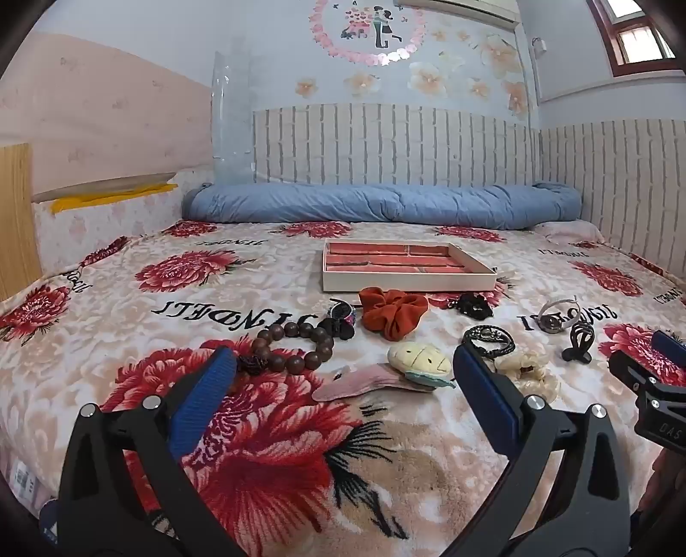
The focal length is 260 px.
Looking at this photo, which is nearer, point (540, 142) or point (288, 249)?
point (288, 249)

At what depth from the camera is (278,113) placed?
4.317ft

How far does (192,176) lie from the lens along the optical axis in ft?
3.755

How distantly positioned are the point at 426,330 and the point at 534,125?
5.855 ft

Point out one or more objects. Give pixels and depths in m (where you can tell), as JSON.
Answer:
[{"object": "rolled blue duvet", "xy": [386, 203], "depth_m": 1.058}, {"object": "wooden board", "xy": [15, 214]}, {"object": "small multicoloured band", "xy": [340, 311]}, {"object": "brown bead bracelet", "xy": [296, 348]}, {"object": "black cord bracelet", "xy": [489, 339]}, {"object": "cream scrunchie", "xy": [532, 374], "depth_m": 0.209}]

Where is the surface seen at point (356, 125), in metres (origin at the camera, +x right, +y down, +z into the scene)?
(0.076, -0.831, 1.328)

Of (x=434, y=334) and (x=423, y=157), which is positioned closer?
(x=434, y=334)

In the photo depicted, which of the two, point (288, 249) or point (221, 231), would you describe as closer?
point (288, 249)

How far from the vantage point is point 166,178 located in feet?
3.097

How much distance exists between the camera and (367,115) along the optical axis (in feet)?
4.278

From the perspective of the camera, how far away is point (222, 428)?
17.2 cm

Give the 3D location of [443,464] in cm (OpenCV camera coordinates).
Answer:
(7.1, 13.6, 14.2)

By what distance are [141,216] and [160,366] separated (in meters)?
0.893

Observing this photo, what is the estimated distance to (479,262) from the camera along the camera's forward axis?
0.519 meters

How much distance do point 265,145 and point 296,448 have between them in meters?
1.567

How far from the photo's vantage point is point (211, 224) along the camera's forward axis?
1110mm

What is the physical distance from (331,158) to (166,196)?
90.4cm

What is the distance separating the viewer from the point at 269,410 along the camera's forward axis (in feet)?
0.650
